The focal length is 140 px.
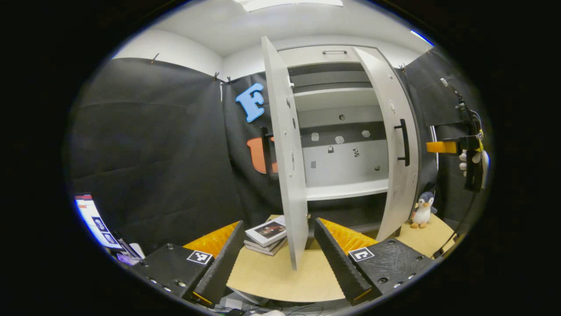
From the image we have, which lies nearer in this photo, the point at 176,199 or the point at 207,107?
the point at 176,199

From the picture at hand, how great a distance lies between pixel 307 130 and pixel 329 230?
2.238 ft

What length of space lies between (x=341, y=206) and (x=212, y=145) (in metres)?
0.97

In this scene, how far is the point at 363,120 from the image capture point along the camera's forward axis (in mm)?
647

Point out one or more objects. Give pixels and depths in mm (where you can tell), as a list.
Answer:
- toy penguin [423,210]
- bench [271,276]
- cabinet [339,131]: 693 mm

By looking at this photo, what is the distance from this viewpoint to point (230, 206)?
3.343ft

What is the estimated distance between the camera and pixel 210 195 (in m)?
0.86

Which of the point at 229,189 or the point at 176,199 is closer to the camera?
the point at 176,199

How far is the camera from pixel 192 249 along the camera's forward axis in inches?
2.75

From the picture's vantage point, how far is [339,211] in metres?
0.69

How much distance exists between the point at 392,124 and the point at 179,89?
3.559ft

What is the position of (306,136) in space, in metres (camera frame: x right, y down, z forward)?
(0.144, -0.145, 0.745)

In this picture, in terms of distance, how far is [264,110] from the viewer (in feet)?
3.30

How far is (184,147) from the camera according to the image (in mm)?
712

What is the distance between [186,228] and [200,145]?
2.060 feet

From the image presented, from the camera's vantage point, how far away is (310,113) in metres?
0.72

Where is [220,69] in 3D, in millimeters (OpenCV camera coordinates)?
(-785, -1363, 1356)
